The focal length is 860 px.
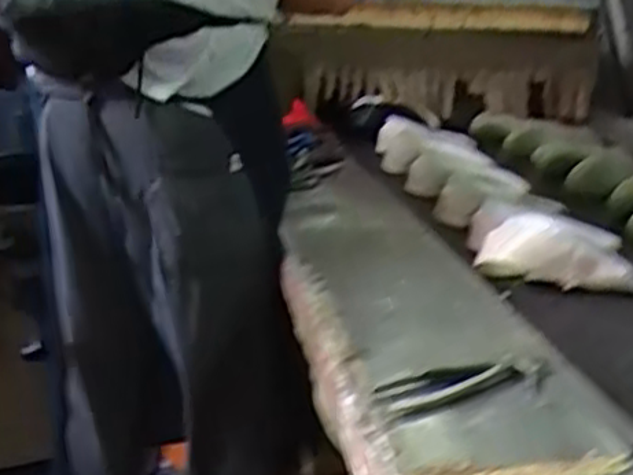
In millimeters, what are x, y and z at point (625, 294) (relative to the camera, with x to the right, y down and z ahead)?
(443, 82, 1230)

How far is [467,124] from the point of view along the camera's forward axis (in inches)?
96.28

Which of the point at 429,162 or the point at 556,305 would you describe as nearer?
the point at 556,305

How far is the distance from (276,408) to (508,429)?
2.795ft

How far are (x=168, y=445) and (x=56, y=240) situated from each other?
1.807 feet

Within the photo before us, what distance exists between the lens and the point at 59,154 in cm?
132.7

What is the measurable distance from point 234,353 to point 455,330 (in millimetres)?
524

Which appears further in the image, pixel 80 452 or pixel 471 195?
pixel 471 195

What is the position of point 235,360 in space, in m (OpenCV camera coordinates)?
(-0.135, 0.204, 1.438)

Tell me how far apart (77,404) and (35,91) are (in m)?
0.460

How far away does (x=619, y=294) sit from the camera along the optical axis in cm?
123.1

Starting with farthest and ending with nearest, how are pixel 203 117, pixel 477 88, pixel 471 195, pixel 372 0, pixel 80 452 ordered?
pixel 372 0
pixel 477 88
pixel 471 195
pixel 80 452
pixel 203 117

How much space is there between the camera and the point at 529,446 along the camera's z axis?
73.0cm

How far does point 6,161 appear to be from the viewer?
4.631ft

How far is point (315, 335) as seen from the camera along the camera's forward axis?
97.3 centimetres

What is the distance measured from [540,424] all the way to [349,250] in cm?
59.4

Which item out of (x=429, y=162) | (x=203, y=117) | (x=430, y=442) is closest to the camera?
(x=430, y=442)

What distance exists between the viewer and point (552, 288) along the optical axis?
1.222 metres

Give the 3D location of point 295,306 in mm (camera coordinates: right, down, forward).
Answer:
(-27, 92, 1151)

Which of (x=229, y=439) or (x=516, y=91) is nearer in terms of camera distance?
(x=229, y=439)

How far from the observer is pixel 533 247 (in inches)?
47.31

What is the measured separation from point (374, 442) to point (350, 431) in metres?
0.031

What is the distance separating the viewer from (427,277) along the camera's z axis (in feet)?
3.716
